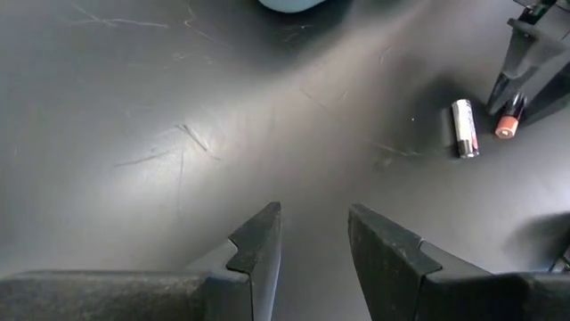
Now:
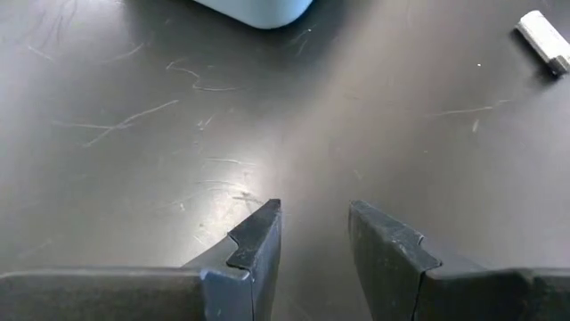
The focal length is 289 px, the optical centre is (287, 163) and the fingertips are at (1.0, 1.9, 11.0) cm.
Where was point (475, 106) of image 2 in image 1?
[395, 148]
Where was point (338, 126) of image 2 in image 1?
[286, 112]
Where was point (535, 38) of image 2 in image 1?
[458, 120]
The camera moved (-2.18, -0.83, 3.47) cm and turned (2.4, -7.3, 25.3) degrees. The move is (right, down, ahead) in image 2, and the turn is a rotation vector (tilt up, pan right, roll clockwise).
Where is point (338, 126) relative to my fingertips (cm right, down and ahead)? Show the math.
Same point in image 1: (286, 112)
Lens distortion: small
With the camera's turn undone = (286, 112) rotated by (-2.4, 7.3, -25.3) degrees = (303, 121)
Disparity in x = 303 - 338 = -35 px
Pixels from centre = 303 - 287 = 16 px
Depth = (focal length * move right - pixels from centre * move ahead) / disparity = (289 * (-2.18) - 16 * 3.47) / (-35) = (-630.02 - 55.52) / (-35) = -685.54 / (-35) = 19.6 cm
Right of the camera = (x - centre x) * depth / focal length = (338 - 287) * 19.6 / 289 = 3.5 cm
Down from the camera = (y - centre y) * depth / focal length = (126 - 163) * 19.6 / 289 = -2.5 cm
From the fingertips = (right, down, depth) - fingertips = (3.5, -2.5, 19.6) - (1.0, 1.9, 11.0) = (2.5, -4.4, 8.6) cm
Is that point where the fingertips would close? no
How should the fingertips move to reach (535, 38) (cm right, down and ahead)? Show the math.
Same point in image 1: (458, 120)
Lens distortion: small
With the camera's turn undone = (458, 120) rotated by (-2.4, 7.3, -25.3) degrees = (472, 47)
Disparity in x = 472 - 535 = -63 px
Pixels from centre = 472 - 287 = 185 px
Depth = (focal length * move right - pixels from centre * move ahead) / disparity = (289 * (-2.18) - 185 * 3.47) / (-63) = (-630.02 - 641.95) / (-63) = -1271.97 / (-63) = 20.2 cm
Right of the camera ≈ 17.6 cm
Down from the camera ≈ -8.8 cm
From the fingertips = (right, down, depth) - fingertips = (17.6, -8.8, 20.2) - (1.0, 1.9, 11.0) = (16.6, -10.7, 9.2) cm
Is that point where the fingertips would close? no
